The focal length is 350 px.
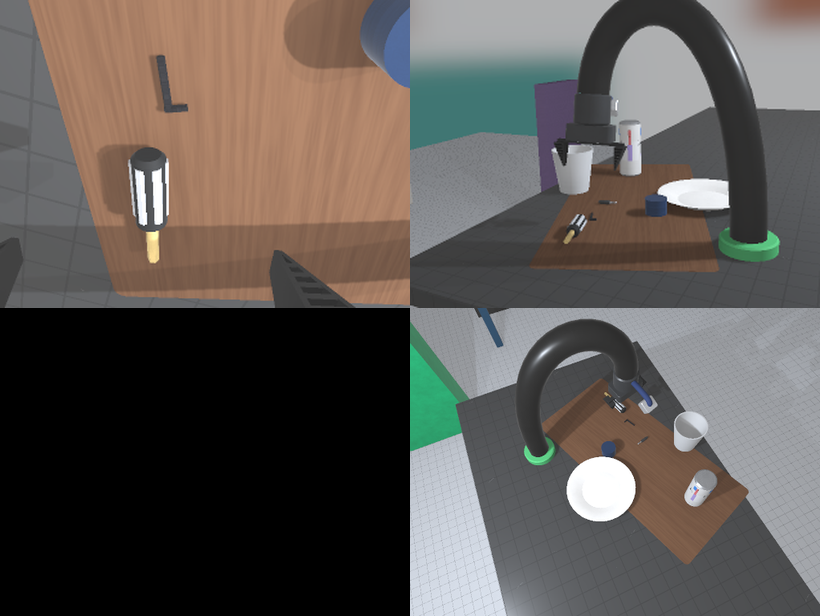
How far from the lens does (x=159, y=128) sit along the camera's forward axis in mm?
212

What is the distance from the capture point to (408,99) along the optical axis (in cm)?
19.9

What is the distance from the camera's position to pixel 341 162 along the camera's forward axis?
0.731 feet

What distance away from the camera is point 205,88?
19.7 centimetres

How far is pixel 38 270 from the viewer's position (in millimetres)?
295

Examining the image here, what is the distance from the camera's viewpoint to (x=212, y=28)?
0.18 metres

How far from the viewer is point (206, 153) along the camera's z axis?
0.726 ft

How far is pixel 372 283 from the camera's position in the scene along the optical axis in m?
0.29

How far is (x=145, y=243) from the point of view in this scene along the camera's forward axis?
0.27 metres
